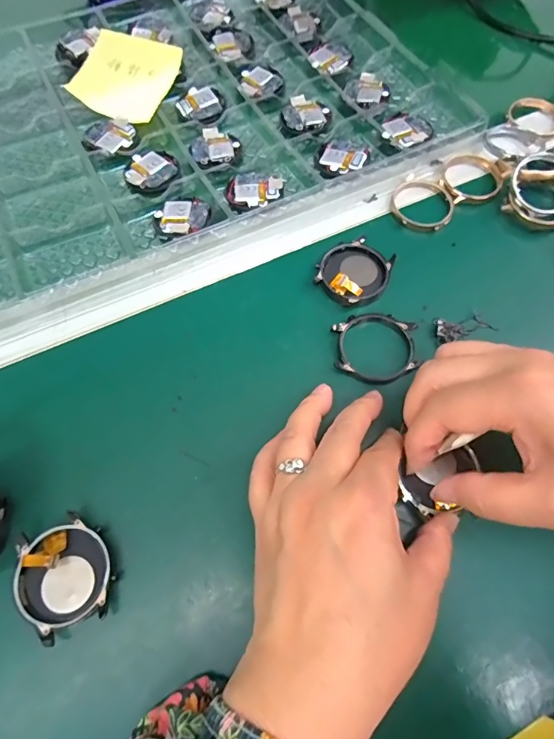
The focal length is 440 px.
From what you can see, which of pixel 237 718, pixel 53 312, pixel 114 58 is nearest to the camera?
pixel 237 718

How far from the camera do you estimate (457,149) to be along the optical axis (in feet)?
1.166

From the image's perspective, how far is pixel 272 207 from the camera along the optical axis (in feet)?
1.047

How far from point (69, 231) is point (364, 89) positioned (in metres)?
0.271

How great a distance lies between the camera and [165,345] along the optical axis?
0.897 ft

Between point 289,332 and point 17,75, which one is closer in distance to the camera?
point 289,332

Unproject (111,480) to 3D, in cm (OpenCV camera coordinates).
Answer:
(-8.9, 6.0, 23.6)

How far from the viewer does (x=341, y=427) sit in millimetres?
216

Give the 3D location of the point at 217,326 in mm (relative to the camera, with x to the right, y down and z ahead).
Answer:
(-38, -27, 276)

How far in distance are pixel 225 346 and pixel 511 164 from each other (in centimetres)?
25.7

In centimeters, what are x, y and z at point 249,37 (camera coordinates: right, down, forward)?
(-2.6, -31.1, 41.0)

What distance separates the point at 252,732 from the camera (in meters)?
0.153

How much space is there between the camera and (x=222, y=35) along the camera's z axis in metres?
0.412

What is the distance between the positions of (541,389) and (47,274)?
296mm

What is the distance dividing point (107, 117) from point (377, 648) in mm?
410

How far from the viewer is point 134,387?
262 mm

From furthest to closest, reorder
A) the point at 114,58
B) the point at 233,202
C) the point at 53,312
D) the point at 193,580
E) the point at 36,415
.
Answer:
the point at 114,58
the point at 233,202
the point at 53,312
the point at 36,415
the point at 193,580

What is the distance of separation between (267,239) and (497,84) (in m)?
0.515

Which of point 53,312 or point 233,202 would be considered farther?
point 233,202

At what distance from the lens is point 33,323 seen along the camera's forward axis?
0.279m

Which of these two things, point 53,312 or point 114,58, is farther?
point 114,58

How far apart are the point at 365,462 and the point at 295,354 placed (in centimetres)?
9.1

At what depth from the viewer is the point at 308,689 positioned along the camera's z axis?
0.156 m
